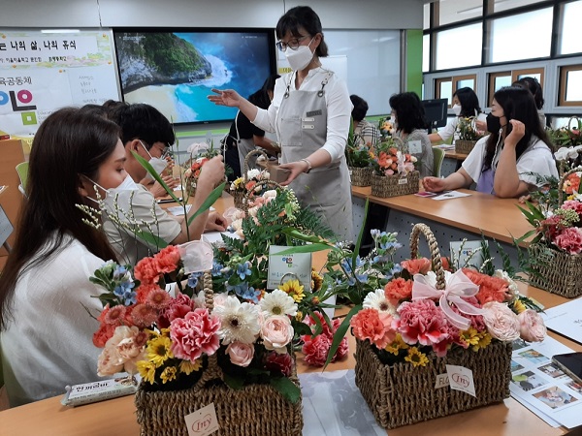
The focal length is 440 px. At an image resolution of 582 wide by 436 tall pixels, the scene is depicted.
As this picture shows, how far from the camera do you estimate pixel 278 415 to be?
0.87 metres

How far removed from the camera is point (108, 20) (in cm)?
526

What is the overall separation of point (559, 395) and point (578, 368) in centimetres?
11

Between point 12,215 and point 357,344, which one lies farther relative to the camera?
point 12,215

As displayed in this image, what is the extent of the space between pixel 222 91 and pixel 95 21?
3.44m

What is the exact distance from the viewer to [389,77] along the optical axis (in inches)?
282

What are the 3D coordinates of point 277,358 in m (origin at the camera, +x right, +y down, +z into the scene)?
(-0.03, 0.28, 0.88)

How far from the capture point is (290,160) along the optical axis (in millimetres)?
2773

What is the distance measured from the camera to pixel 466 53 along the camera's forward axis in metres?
7.21

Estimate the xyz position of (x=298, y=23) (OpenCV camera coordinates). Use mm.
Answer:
(39, -1053, 2406)

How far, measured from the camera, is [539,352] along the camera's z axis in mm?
1188

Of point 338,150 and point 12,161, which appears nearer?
point 338,150

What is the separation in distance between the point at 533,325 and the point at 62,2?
5.75m

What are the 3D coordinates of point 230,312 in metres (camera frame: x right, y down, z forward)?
(-0.11, 0.17, 0.82)

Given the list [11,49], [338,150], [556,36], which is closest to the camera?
[338,150]

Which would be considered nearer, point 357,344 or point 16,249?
point 357,344

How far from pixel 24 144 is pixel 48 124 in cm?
431

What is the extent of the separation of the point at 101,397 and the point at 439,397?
2.63 feet

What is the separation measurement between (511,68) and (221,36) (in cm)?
416

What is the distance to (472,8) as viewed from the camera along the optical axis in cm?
695

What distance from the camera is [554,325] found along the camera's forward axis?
133cm

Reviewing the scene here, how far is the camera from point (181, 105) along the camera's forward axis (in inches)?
230

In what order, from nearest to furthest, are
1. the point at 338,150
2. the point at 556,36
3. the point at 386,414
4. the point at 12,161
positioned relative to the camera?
1. the point at 386,414
2. the point at 338,150
3. the point at 12,161
4. the point at 556,36
